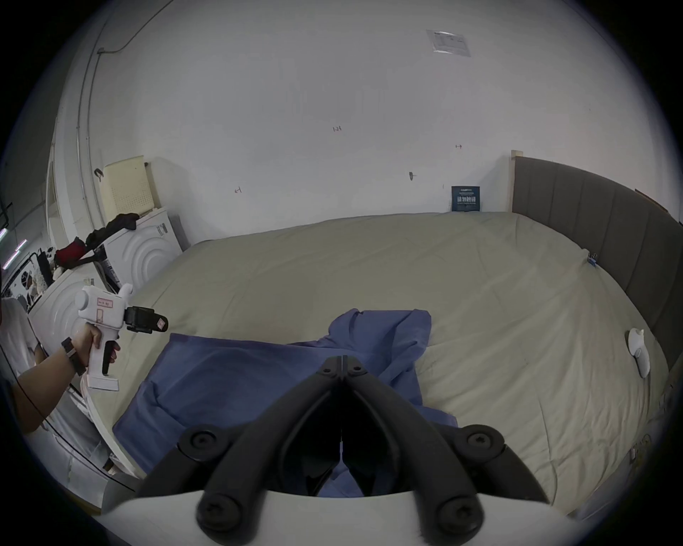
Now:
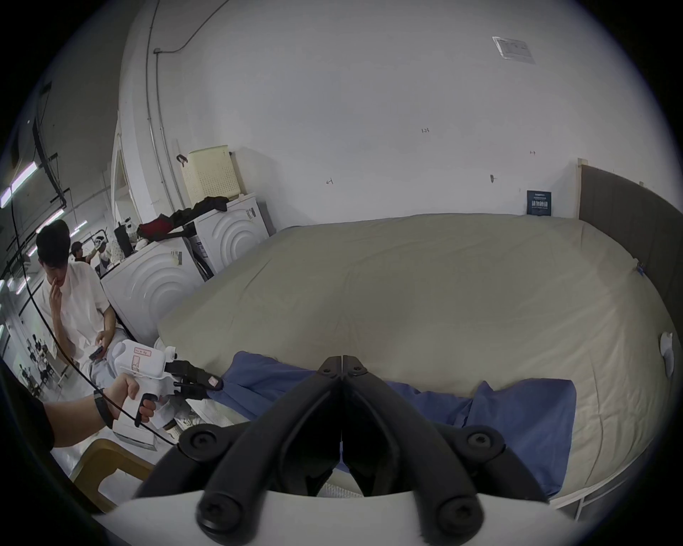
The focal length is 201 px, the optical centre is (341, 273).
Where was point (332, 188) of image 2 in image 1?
[241, 197]
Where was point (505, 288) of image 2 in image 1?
[413, 306]
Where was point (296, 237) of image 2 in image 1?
[202, 254]
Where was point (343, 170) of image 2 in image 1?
[251, 176]
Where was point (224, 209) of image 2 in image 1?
[133, 227]
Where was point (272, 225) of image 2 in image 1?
[186, 240]
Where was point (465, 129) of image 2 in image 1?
[382, 125]
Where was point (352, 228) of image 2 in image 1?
[256, 241]
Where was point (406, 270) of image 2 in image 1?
[294, 290]
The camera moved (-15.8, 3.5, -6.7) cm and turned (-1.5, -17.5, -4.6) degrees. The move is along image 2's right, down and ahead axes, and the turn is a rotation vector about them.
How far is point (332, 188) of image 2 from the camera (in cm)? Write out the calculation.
In image 1: (241, 197)
Lens distortion: too large to triangulate
Depth ≈ 124.1 cm
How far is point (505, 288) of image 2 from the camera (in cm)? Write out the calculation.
In image 1: (413, 306)
Lens distortion: too large to triangulate
Depth ≈ 39.1 cm
